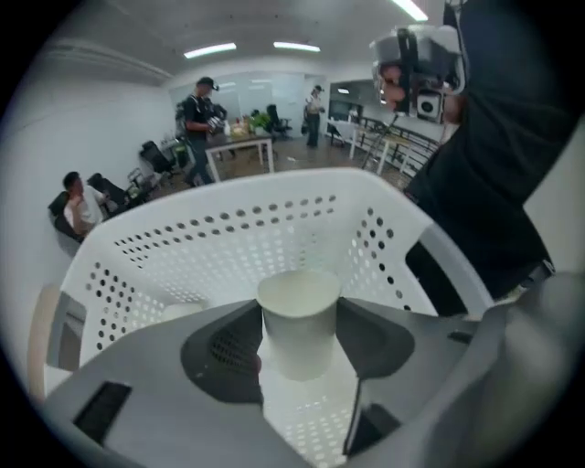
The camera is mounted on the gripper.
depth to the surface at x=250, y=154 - 321 cm
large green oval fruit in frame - nope
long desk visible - yep
